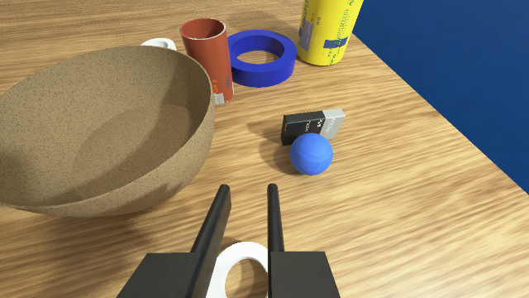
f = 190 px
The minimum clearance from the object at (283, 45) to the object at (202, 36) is 0.9 cm.
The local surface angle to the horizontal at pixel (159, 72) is 78 deg.
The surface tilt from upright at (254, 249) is 90 deg.
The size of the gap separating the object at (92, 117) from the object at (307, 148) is 7.2 cm.
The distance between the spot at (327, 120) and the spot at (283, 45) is 15.9 cm.
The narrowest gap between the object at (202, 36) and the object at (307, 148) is 10.9 cm.
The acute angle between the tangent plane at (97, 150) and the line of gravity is 90 deg.
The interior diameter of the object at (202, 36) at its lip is 4.1 cm.
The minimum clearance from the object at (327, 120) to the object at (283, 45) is 8.9 cm.
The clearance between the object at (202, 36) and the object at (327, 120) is 8.6 cm.
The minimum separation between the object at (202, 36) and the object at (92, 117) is 0.6 cm.
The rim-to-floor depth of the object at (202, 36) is 7.6 cm.
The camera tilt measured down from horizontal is 56 deg.
